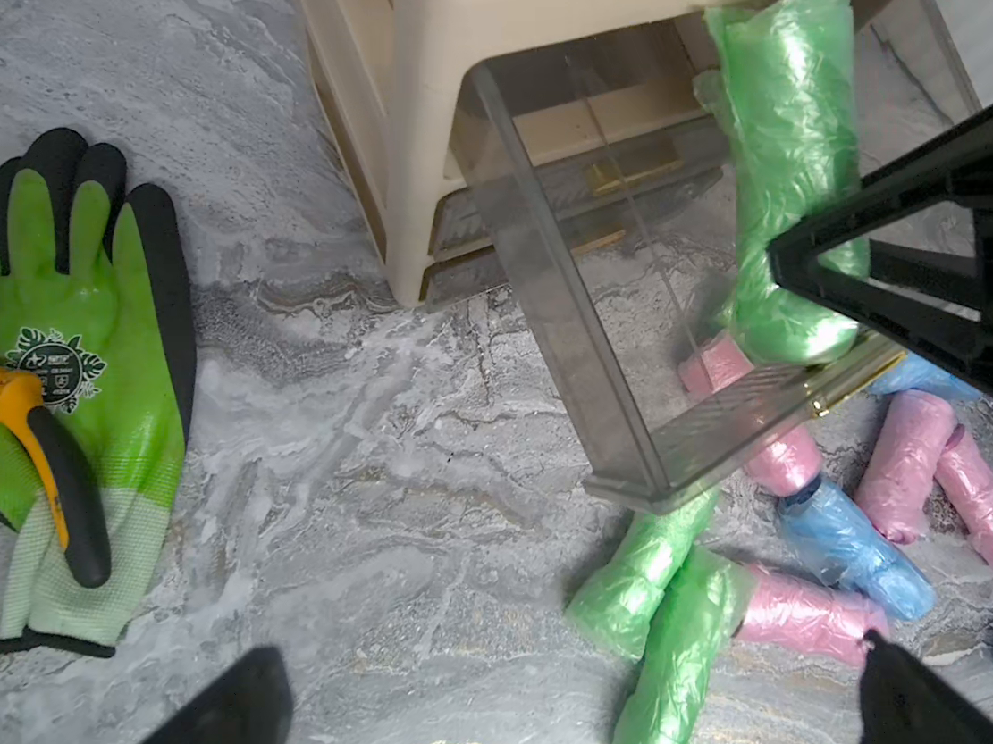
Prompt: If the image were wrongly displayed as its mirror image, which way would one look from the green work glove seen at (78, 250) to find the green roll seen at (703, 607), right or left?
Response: left

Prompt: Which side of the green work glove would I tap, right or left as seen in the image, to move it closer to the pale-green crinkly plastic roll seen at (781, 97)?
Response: left

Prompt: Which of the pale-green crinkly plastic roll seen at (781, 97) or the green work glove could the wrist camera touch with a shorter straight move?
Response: the pale-green crinkly plastic roll

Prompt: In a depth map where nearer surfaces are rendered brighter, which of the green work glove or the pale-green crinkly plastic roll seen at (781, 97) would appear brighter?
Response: the pale-green crinkly plastic roll

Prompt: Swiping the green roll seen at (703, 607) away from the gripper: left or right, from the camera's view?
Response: right

